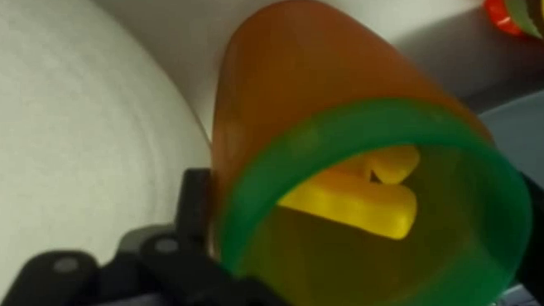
(1) Tell which is farther away: the surface at (55, 5) or the green cup seen at (330, 84).
Solution: the surface at (55, 5)
(2) Estimate the distance from the camera to the surface at (243, 45). Roughly is fine.
Solution: 188 mm
(3) How far from the camera would you say the surface at (175, 101) is? Roughly is fine.
Solution: 189 mm
(4) Which is nearer in depth, the surface at (56, 298) or the surface at (401, 70)?
Solution: the surface at (56, 298)
(5) The green cup seen at (330, 84) from the surface at (56, 298), distance? Roughly is fine.
Solution: 75 mm
(6) If I'm looking through this camera, how far away is the surface at (380, 124)? Roughly is fine.
Solution: 129 mm
(7) How far away does the surface at (493, 232) sit from the point where this was shot? Roughly is fine.
Solution: 156 mm
